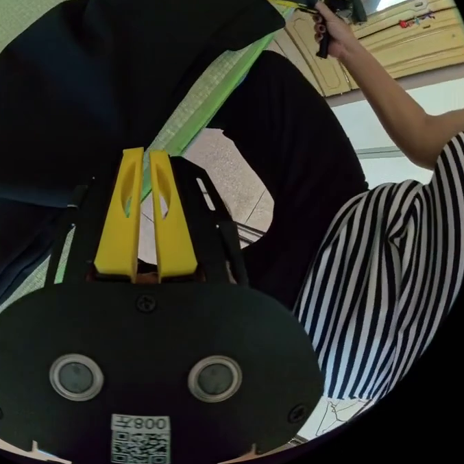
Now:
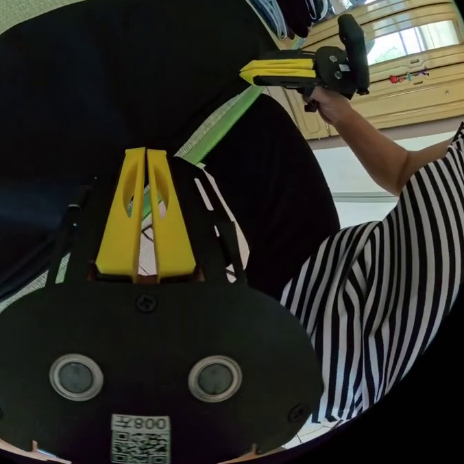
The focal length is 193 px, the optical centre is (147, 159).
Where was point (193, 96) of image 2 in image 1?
[194, 61]
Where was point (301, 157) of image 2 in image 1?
[315, 110]
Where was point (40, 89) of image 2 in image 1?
[52, 79]
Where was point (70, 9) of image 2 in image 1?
[66, 6]
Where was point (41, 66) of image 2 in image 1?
[50, 60]
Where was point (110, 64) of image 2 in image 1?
[110, 46]
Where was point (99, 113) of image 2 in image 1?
[107, 90]
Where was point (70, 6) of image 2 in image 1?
[64, 3]
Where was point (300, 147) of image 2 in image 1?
[312, 97]
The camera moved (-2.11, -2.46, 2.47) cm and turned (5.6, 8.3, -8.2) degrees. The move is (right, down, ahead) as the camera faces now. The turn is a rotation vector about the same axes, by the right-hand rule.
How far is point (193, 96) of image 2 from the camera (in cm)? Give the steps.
Match in image 1: (194, 61)
Lens distortion: too large to triangulate
Estimated depth: about 32.0 cm
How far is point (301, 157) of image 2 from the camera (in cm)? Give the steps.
Match in image 1: (315, 110)
Lens distortion: too large to triangulate
Estimated depth: about 35.6 cm
